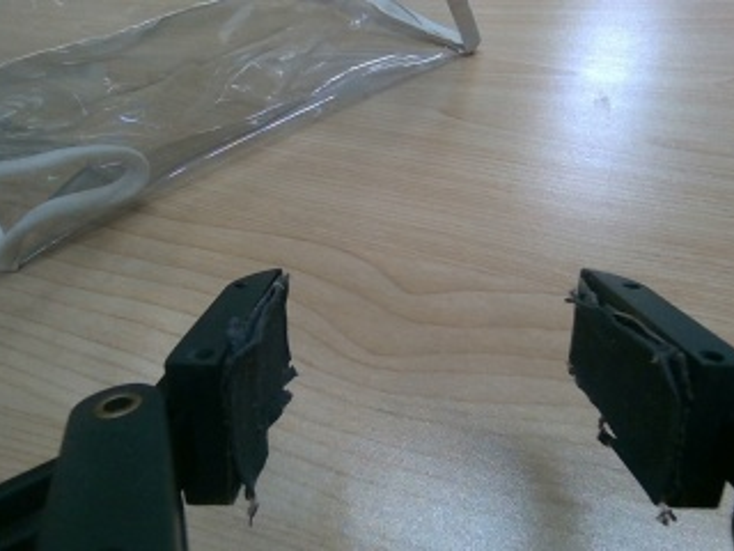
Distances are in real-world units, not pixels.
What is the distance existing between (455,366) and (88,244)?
0.482ft

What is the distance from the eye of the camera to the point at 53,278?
18.3 cm

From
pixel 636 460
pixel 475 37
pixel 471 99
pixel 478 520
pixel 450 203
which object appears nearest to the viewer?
pixel 636 460

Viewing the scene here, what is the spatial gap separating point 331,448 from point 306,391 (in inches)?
0.75

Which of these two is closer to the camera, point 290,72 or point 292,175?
point 292,175

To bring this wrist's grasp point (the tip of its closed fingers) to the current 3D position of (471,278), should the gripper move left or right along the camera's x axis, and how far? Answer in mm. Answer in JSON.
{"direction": "right", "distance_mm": 21}

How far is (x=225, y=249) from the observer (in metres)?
0.186

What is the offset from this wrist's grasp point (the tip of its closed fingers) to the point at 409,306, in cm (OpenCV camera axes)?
(0.0, 0.3, 4.8)

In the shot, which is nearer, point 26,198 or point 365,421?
point 365,421

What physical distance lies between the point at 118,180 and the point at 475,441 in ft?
0.542

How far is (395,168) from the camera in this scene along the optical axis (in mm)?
209

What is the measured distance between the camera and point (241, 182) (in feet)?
0.696

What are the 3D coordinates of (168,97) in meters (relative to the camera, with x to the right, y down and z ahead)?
(-0.105, -0.094, 0.268)

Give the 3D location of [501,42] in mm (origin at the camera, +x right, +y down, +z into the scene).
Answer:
(77, -133, 281)

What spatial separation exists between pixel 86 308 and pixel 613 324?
0.537 ft

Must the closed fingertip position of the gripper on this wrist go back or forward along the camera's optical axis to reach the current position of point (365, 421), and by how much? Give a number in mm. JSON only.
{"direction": "forward", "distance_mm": 23}

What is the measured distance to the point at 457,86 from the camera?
0.252m

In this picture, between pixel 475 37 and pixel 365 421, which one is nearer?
pixel 365 421

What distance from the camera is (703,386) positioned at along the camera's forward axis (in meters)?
0.064

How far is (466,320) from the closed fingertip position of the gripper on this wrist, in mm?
46

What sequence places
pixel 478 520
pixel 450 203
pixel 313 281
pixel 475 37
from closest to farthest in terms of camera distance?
pixel 478 520 < pixel 313 281 < pixel 450 203 < pixel 475 37

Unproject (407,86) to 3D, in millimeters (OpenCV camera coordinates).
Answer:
(21, -98, 256)

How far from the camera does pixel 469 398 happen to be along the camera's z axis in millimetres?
136

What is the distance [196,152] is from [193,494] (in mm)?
189

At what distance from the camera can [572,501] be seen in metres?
0.116

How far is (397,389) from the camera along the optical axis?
0.460ft

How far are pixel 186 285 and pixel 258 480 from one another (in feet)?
0.251
